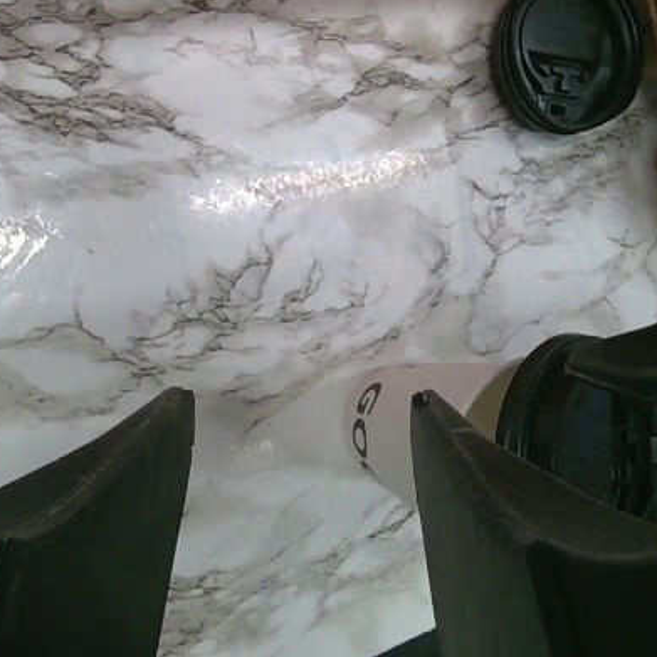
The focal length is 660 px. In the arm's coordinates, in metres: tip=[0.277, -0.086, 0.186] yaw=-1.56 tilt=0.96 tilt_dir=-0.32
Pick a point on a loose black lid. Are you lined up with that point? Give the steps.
Loose black lid: at (568, 44)
Where the gripper would land, going straight down: (159, 360)
Error right in the image: about 0.227 m
Error up in the image: about 0.178 m
Image right, in the arm's axes = (cos(yaw), sin(yaw)) = (cos(-1.56), sin(-1.56)) = (0.011, -1.000)
Image up, in the arm's axes = (-sin(yaw), cos(yaw)) = (1.000, 0.011)
Move = error right * image right + error up * image up = 0.227 * (0.011, -1.000) + 0.178 * (1.000, 0.011) = (0.180, -0.225) m
Target = tip + move = (0.277, -0.086) + (0.180, -0.225) = (0.457, -0.311) m
Distance to move = sqrt(0.180^2 + (-0.225)^2) = 0.288 m
Lined up (within 0.02 m)? 0.288 >= 0.02, so no
